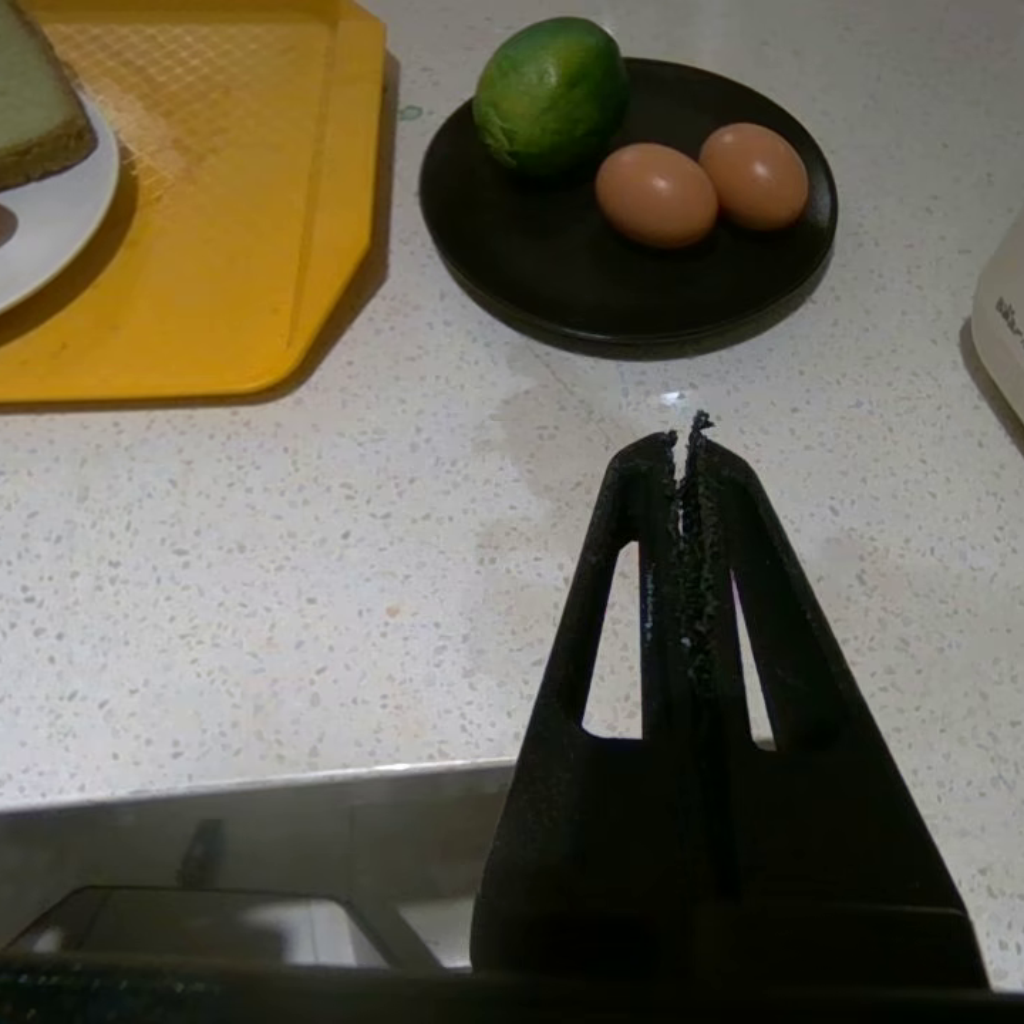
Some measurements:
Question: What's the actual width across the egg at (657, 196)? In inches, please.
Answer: 2.2 inches

